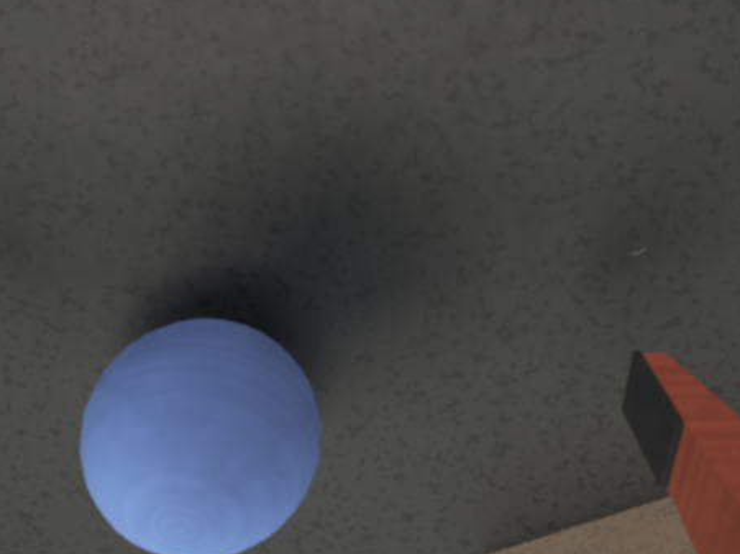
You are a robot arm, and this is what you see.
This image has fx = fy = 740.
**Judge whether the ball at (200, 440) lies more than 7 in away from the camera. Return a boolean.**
False

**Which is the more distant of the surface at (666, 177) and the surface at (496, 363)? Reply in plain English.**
Of the surface at (666, 177) and the surface at (496, 363), the one with the larger depth is the surface at (496, 363).

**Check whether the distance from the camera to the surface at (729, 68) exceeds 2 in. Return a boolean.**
True

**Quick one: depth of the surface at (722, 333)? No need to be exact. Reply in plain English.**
The surface at (722, 333) is at a depth of 6 in.

